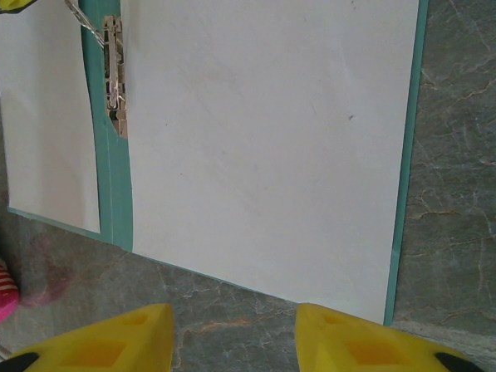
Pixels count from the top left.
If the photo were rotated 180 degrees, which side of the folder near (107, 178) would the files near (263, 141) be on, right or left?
Left
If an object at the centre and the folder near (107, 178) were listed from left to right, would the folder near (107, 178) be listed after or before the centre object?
Before
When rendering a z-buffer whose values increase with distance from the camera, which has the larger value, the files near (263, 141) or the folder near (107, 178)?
The folder
